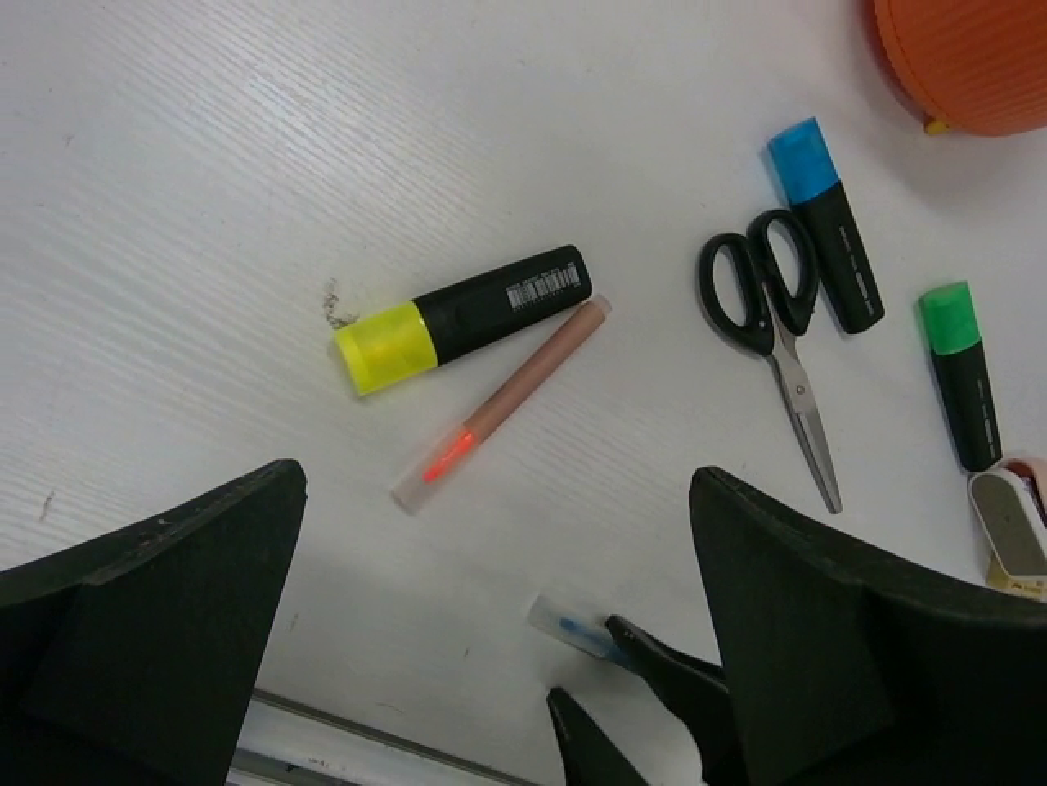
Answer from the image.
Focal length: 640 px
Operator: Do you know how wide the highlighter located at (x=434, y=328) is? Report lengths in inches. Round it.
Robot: 1in
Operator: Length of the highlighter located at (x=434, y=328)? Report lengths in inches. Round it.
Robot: 4in
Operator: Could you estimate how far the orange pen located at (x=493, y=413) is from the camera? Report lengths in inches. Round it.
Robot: 10in
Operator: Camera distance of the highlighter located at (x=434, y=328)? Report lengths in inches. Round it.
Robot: 9in
